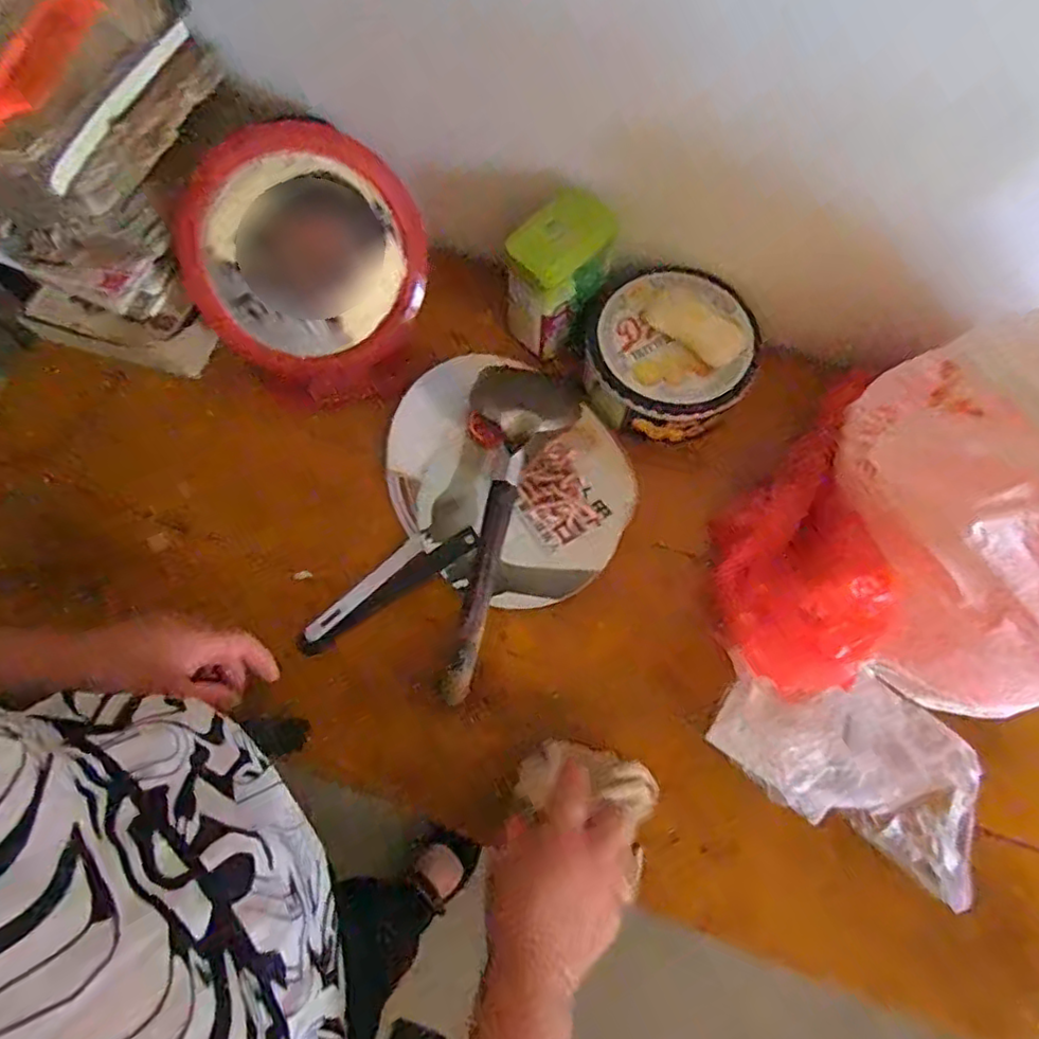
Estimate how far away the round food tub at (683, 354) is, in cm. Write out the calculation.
Opposite edges: (582, 351), (760, 351)
Physical size ≈ 16.2 cm
Size in pixels = 760 − 582 = 178 px
Focal length ≈ 670 px
Distance from the camera = focal length × physical size ÷ size in pixels = 670 × 16.2 ÷ 178 = 61.0 cm
